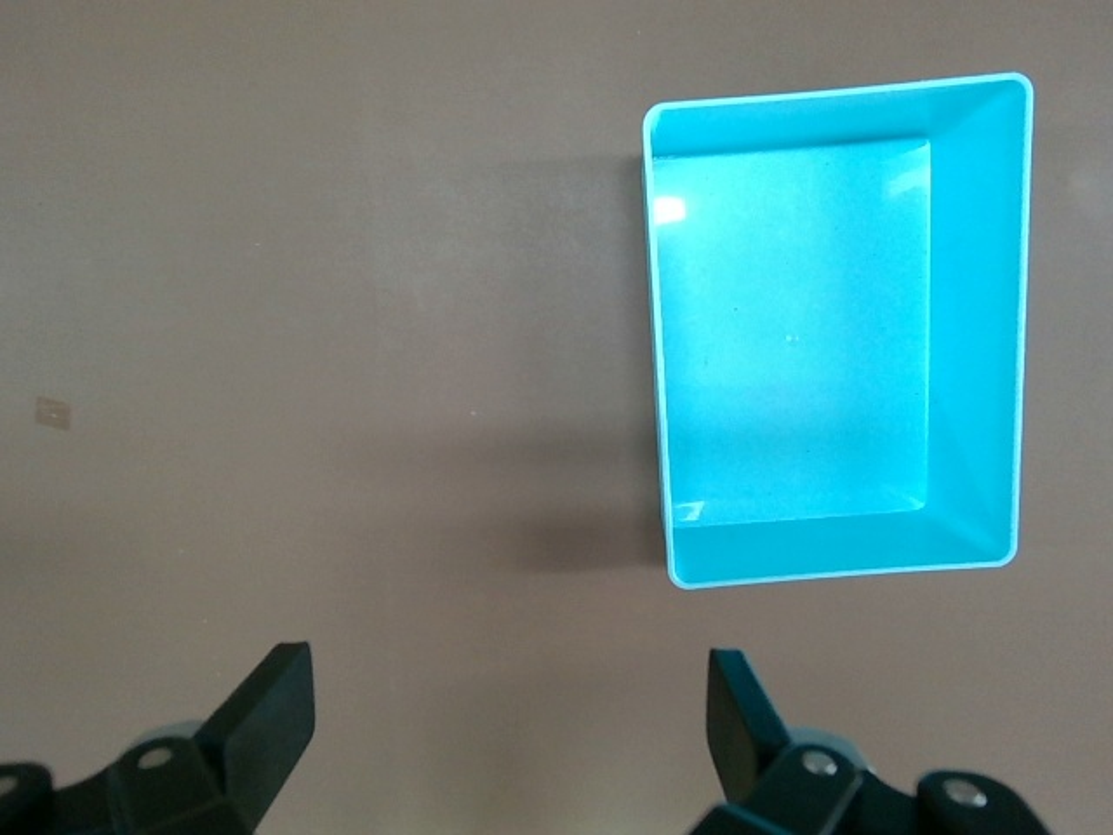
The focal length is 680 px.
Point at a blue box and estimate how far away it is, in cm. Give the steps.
Pixel: (974, 331)
Edge pixels: (835, 92), (861, 575)
Size in pixels = √((861 - 835)² + (575 - 92)²) = 484 px
True size ≈ 31.8 cm
Depth = focal length × true size / size in pixels = 680 × 31.8 / 484 = 44.7 cm
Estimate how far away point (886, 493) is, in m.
0.556
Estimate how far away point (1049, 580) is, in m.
0.565
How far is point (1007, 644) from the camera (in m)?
0.575
